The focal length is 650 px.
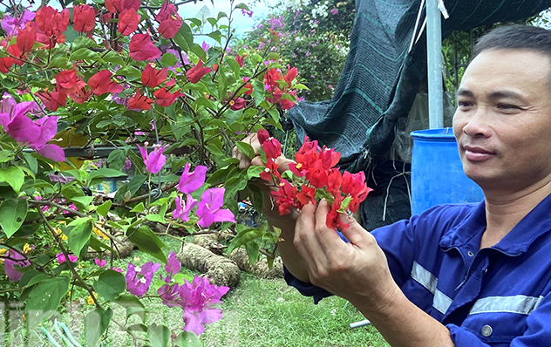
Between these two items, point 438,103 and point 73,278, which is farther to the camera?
point 438,103

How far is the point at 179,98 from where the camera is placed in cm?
107

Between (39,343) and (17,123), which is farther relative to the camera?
(39,343)

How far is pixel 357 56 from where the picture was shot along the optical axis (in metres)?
4.82

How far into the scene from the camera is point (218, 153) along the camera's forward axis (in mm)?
1032

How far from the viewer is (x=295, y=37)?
7449 millimetres

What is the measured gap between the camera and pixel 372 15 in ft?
15.5

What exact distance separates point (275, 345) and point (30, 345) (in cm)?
128

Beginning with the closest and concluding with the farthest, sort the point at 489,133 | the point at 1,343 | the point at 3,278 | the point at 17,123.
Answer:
1. the point at 17,123
2. the point at 489,133
3. the point at 3,278
4. the point at 1,343

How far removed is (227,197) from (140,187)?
14 cm

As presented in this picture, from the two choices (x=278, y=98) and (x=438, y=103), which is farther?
(x=438, y=103)

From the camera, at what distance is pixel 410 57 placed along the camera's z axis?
4.16 m

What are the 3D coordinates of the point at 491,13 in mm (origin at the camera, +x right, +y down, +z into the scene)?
(1471, -1091, 4400)

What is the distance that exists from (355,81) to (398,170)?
2.53 ft

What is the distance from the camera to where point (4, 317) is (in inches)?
61.6

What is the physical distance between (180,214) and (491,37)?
0.79 m

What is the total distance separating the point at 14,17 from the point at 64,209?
0.39 meters

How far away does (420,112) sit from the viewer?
16.5 ft

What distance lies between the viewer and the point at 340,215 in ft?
3.36

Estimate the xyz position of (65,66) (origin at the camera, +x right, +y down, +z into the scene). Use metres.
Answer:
(-0.29, -0.15, 0.89)

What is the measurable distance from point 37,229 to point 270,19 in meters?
7.27

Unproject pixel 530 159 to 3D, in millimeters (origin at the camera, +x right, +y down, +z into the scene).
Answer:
(475, -27, 1203)

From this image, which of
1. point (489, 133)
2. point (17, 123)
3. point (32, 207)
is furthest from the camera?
point (489, 133)
